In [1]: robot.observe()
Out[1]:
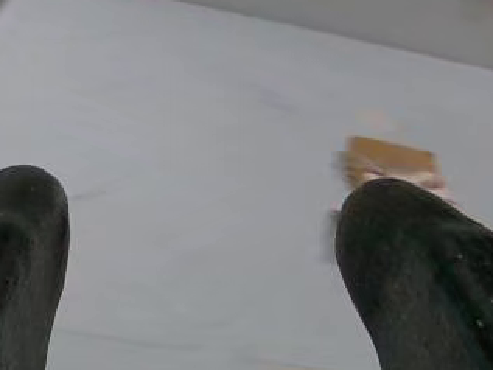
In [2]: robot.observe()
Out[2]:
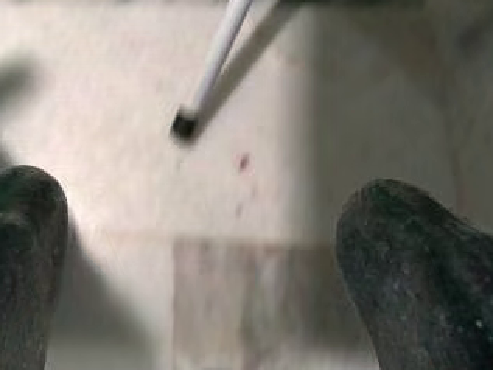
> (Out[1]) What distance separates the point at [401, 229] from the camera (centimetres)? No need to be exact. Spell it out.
Nine centimetres.
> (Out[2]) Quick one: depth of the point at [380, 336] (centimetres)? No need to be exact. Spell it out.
Nine centimetres.
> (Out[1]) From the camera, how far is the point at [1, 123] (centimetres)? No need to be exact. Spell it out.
Forty-one centimetres.
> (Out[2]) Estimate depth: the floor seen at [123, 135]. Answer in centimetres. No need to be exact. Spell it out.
Seventy-two centimetres.
